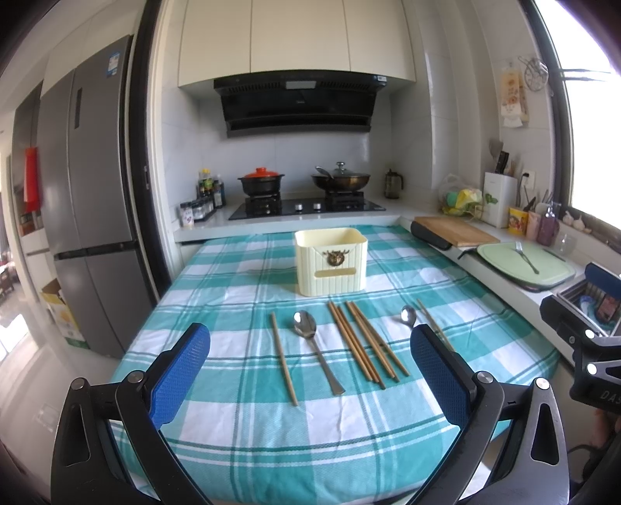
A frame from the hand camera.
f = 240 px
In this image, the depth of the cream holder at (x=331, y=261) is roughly 20.7 inches.
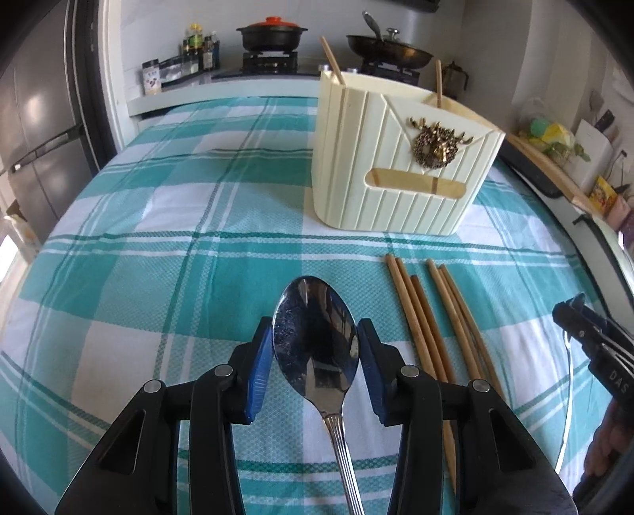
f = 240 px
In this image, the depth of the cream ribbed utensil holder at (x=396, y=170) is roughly 6.8 inches.
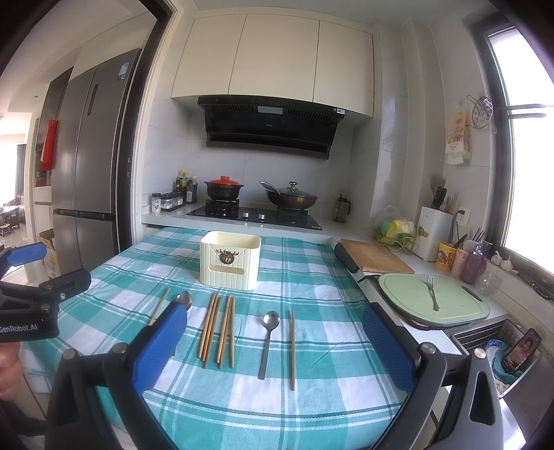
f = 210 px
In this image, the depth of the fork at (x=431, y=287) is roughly 19.8 inches.
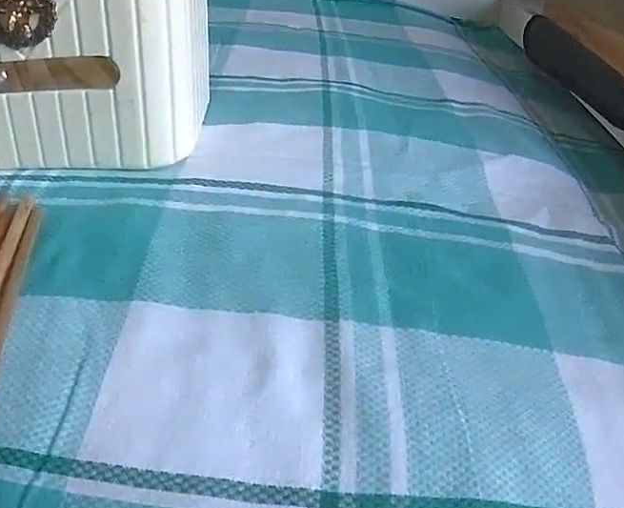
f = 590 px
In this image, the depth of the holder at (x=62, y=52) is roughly 10.4 inches.
